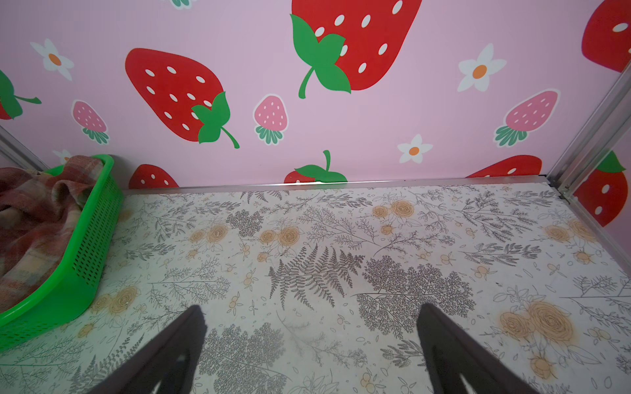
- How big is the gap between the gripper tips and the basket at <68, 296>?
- Roughly 44.5 cm.
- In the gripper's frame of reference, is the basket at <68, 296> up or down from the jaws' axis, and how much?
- 19.4 cm down.
